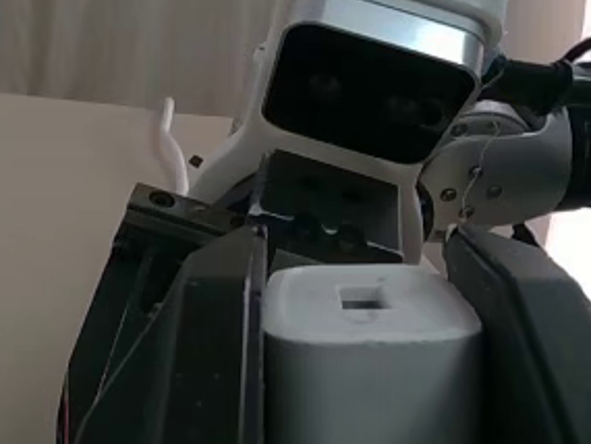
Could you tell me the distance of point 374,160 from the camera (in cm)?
17.9

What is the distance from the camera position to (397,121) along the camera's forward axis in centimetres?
16.9

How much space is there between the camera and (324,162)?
0.183 metres

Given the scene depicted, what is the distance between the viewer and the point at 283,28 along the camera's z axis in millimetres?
161

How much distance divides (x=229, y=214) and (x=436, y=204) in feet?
0.437

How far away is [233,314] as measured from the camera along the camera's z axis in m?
0.077

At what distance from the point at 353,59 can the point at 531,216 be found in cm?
18.0

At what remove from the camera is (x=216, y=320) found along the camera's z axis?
0.249ft

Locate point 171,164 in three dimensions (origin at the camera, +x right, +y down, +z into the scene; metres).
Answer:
(-0.075, -0.035, 0.492)

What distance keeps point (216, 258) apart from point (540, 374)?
0.037 meters

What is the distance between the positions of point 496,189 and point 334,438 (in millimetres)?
239

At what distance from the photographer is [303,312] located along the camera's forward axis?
83 millimetres

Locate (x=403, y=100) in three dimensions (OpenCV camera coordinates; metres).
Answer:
(0.022, -0.025, 0.165)

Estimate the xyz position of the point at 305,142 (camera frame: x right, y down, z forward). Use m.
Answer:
(0.002, -0.017, 0.178)

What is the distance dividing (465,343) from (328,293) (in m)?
0.016

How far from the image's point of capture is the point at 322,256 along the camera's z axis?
170 millimetres

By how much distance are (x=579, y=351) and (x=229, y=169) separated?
0.433 feet

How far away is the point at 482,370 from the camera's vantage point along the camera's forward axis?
0.260 feet
